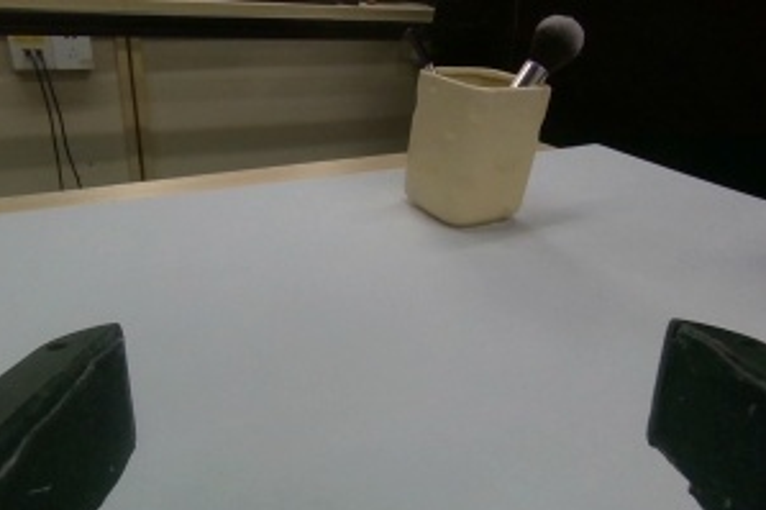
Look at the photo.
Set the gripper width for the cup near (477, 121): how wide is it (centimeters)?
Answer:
9.8 centimeters or so.
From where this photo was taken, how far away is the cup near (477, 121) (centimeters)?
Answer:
The camera is 39.9 centimeters from the cup near (477, 121).
